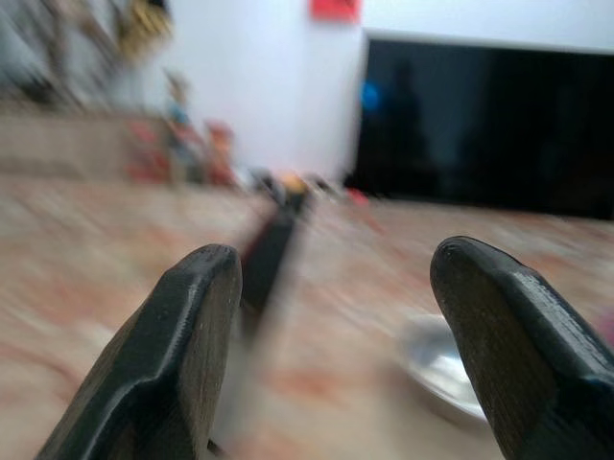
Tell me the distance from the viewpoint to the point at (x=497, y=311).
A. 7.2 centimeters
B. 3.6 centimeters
A
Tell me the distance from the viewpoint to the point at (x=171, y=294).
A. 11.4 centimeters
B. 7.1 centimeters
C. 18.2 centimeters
B
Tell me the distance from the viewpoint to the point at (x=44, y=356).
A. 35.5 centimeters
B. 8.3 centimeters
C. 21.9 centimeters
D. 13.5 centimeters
A
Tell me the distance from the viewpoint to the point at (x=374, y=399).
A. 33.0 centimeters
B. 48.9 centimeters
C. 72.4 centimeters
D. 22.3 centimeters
A
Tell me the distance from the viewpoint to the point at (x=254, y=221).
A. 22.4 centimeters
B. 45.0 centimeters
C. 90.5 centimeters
C
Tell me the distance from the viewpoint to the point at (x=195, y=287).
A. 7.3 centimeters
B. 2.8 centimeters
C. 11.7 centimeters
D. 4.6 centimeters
A
